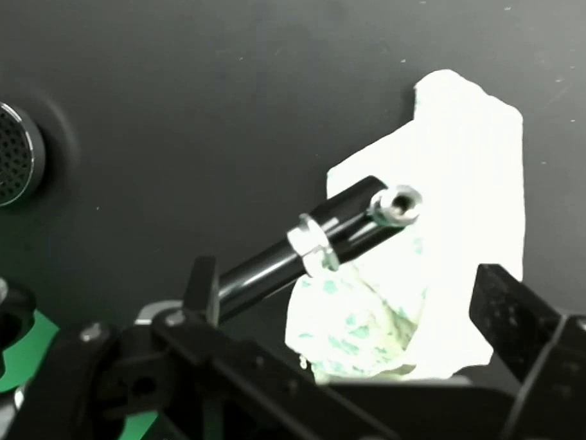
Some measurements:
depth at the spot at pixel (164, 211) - 396 mm
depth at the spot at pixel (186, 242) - 397 mm
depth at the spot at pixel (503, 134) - 332 mm
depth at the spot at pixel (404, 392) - 95 mm
